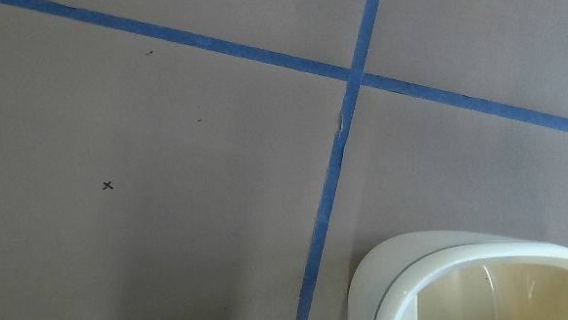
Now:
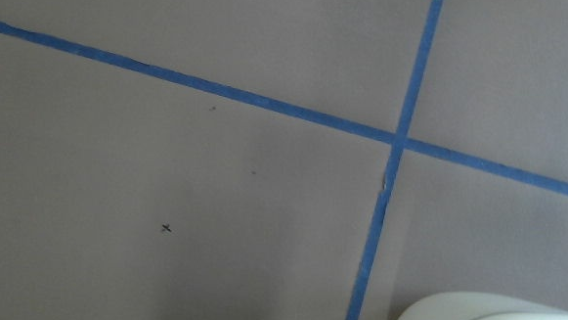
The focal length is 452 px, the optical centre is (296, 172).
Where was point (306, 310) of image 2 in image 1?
[264, 262]
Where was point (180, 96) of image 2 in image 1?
[112, 41]
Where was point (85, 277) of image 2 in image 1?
[26, 243]
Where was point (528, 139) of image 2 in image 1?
[493, 66]
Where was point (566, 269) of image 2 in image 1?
[535, 202]
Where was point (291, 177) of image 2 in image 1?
[241, 123]
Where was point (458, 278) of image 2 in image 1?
[422, 218]
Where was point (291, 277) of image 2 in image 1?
[247, 228]
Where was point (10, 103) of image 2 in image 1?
out of view
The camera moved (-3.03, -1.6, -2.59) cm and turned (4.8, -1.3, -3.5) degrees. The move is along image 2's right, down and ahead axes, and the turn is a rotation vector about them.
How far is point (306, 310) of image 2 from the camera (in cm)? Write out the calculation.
Same point in image 1: (264, 262)
Lens distortion: small
Without the rotation = (264, 262) rotated by (-4.8, 1.3, 3.5) degrees = (267, 300)
Disparity in x = 267 − 306 = -39 px
Pixels from centre = 267 − 296 = -29 px
Depth = (focal length × move right − pixels from centre × move ahead) / disparity = (452 × (-3.03) − (-29) × (-2.59)) / (-39) = (-1369.56 − 75.11) / (-39) = -1444.67 / (-39) = 37.0 cm
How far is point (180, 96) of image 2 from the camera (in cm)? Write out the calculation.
Same point in image 1: (112, 41)
Lens distortion: small
Without the rotation = (112, 41) rotated by (-4.8, 1.3, 3.5) degrees = (135, 72)
Disparity in x = 135 − 180 = -45 px
Pixels from centre = 135 − 296 = -161 px
Depth = (focal length × move right − pixels from centre × move ahead) / disparity = (452 × (-3.03) − (-161) × (-2.59)) / (-45) = (-1369.56 − 416.99) / (-45) = -1786.55 / (-45) = 39.7 cm
